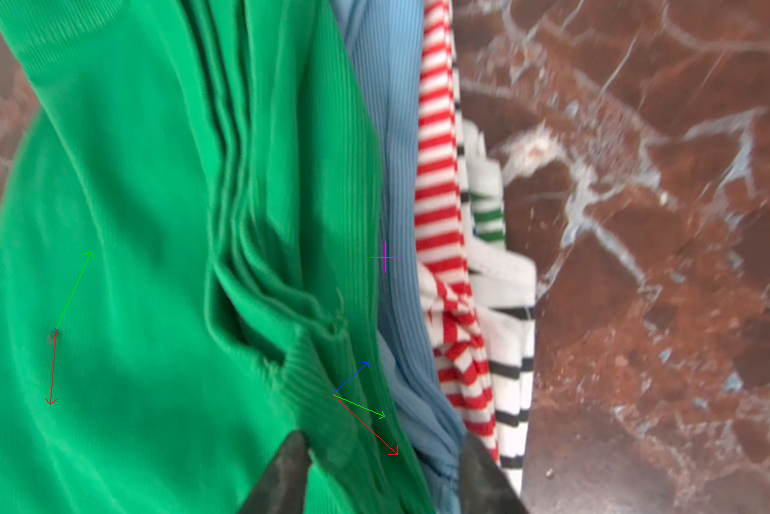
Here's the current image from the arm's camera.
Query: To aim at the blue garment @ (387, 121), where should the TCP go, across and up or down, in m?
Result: Right 0.002 meters, up 0.056 meters
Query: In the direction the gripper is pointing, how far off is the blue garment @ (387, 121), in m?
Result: 0.089 meters
